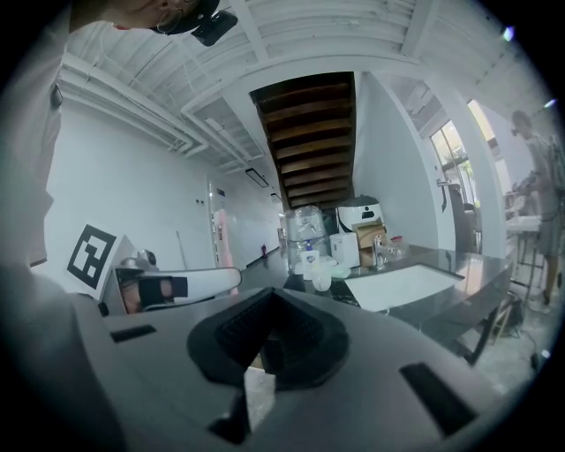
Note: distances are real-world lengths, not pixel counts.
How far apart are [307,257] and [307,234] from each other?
108.3cm

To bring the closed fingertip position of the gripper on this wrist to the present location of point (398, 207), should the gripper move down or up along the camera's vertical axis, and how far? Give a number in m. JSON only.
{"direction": "up", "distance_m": 0.242}

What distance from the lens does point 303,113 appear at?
4.510 feet

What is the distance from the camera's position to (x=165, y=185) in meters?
1.39

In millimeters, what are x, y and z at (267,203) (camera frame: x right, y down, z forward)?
(-551, -866, 5275)

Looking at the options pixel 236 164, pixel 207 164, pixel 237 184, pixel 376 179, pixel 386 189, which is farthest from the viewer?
pixel 237 184

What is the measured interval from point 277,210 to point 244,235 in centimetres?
205.5

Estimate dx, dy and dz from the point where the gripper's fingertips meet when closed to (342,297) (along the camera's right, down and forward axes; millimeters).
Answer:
(233, 210, 320)

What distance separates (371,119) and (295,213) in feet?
5.00

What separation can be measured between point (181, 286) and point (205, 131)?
2.42 meters

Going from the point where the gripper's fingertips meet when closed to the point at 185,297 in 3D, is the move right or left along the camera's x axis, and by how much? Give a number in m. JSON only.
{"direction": "left", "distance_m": 0.083}

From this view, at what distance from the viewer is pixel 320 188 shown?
2405 millimetres

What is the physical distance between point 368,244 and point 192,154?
2.63m

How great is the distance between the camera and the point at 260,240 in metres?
4.11

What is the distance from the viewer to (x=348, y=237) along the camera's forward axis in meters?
1.20

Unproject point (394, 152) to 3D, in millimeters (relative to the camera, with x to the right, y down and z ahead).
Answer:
(1127, -725, 991)

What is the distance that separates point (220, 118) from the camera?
154.4 centimetres

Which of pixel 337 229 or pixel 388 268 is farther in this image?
pixel 337 229

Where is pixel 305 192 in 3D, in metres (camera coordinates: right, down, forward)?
(0.459, -0.612, 2.470)

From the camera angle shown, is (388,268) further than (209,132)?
No

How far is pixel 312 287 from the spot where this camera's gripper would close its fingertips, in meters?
0.53

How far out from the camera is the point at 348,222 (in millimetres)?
1509

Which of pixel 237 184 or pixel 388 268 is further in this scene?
pixel 237 184

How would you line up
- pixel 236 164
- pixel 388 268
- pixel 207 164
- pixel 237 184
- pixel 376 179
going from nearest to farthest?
1. pixel 388 268
2. pixel 376 179
3. pixel 207 164
4. pixel 236 164
5. pixel 237 184

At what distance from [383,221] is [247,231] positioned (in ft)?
9.53

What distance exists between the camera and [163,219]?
1323 millimetres

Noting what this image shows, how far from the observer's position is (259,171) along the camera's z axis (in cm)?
349.7
